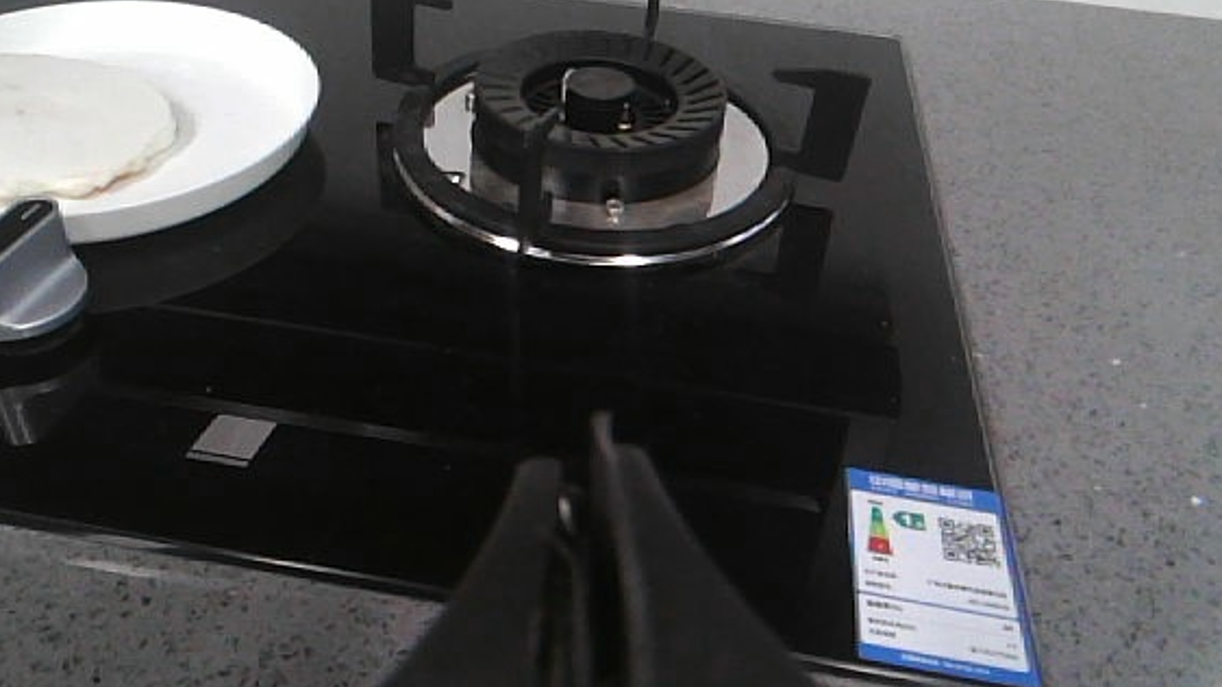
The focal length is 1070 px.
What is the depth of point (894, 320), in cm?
39.8
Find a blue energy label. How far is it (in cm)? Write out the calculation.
Location: (936, 575)
Edges: (852, 587), (1017, 576)
Size in pixels = √((1017 - 852)² + (587 - 576)²) = 165 px
Actual size ≈ 4.8 cm
Depth = focal length · actual size / size in pixels = 1070 · 4.8 / 165 = 31.1 cm
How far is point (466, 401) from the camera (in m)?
0.347
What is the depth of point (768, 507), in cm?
32.0
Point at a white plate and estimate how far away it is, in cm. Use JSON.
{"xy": [251, 75], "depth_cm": 49.5}
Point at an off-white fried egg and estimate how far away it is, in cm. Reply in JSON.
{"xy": [27, 125], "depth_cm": 42.2}
